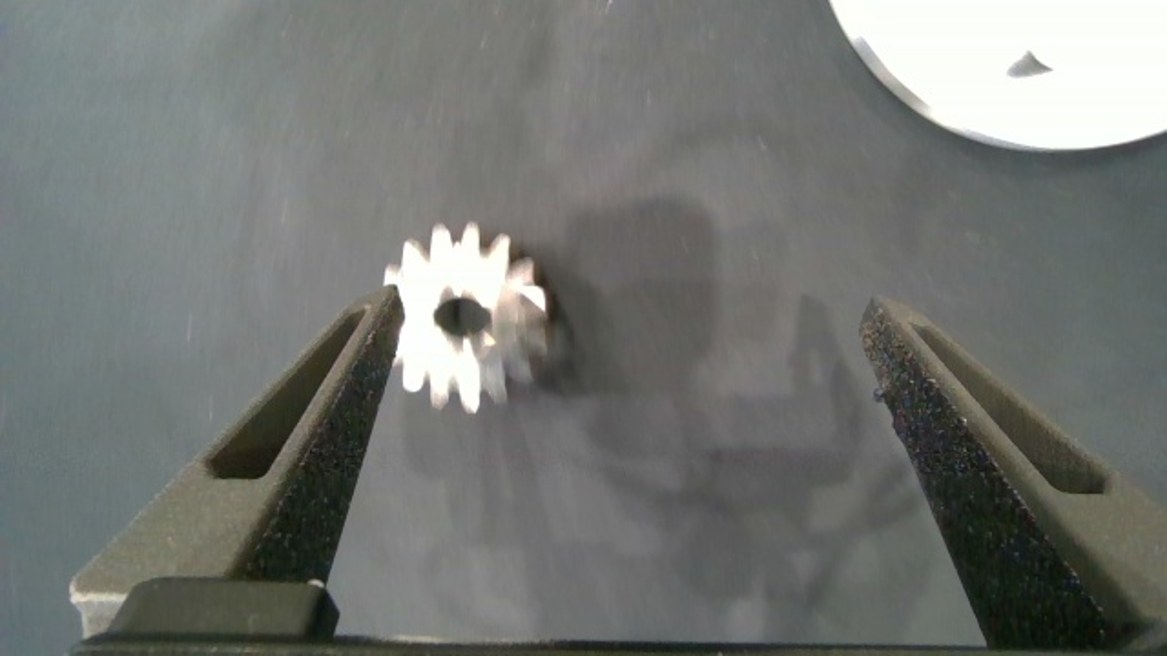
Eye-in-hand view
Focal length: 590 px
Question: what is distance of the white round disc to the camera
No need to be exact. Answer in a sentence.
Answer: The camera is separated from the white round disc by 154 millimeters.

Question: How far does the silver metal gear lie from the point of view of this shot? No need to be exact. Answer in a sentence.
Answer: The distance from the camera to the silver metal gear is 152 millimeters.

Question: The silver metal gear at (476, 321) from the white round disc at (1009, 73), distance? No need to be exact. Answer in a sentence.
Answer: The actual distance between the silver metal gear at (476, 321) and the white round disc at (1009, 73) is close to 154 millimeters.

